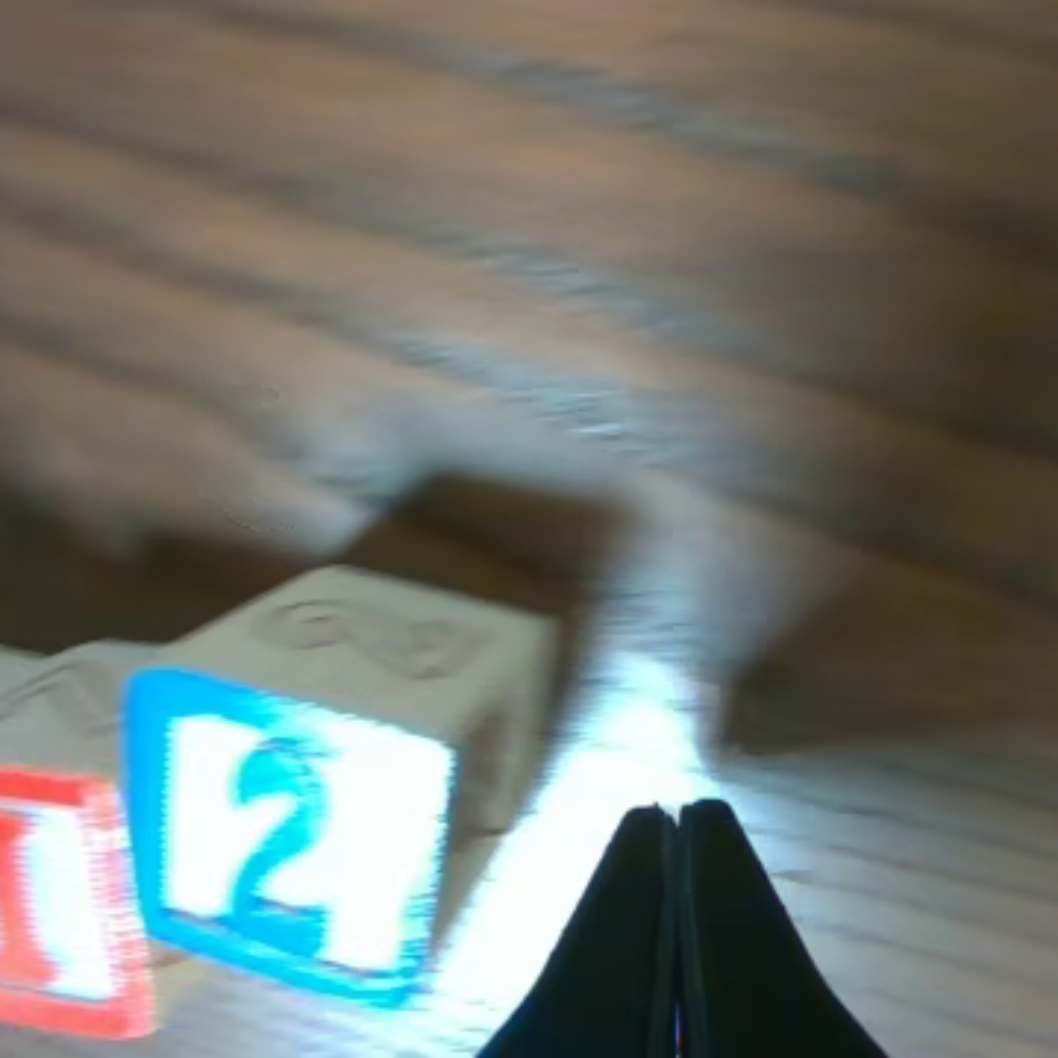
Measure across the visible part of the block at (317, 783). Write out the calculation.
Actual size ≈ 4.2 cm
Endpoints: (271, 977), (368, 574)
Apparent size = sqrt((368 - 271)^2 + (977 - 574)^2) = 415 px
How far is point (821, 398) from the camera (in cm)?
9.6
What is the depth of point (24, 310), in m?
0.112
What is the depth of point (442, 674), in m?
0.091
